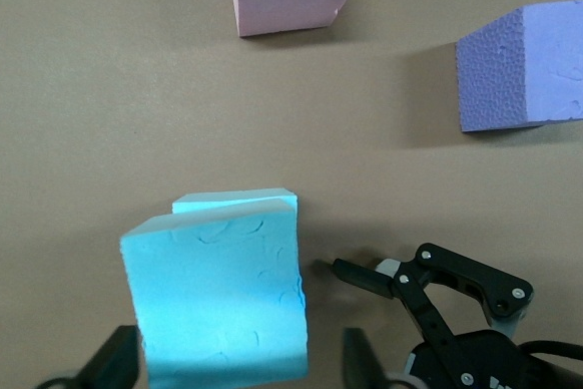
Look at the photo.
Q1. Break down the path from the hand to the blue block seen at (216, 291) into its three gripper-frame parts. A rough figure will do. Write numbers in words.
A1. Left by one centimetre, up by three centimetres, back by three centimetres.

